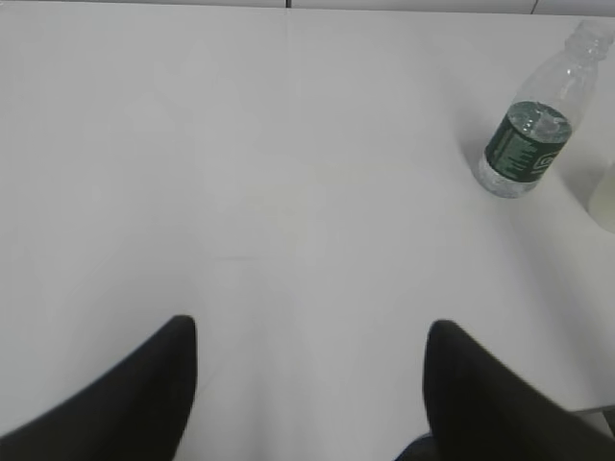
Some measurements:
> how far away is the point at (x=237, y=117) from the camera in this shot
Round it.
52cm.
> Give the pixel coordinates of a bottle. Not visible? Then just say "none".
(x=530, y=134)
